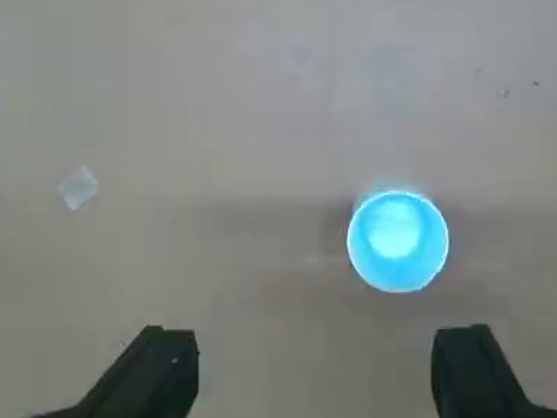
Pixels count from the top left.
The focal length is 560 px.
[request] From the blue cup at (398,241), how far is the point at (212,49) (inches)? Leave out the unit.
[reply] 10.8
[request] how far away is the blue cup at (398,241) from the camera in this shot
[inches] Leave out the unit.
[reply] 21.8
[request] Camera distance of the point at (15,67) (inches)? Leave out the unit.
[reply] 23.9
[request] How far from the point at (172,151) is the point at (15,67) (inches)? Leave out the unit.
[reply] 7.3
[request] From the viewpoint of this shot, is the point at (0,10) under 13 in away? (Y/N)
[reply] N
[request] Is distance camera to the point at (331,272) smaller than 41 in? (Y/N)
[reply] Y
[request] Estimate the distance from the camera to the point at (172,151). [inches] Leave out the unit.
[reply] 23.5
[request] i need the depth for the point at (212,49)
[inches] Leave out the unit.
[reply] 22.5
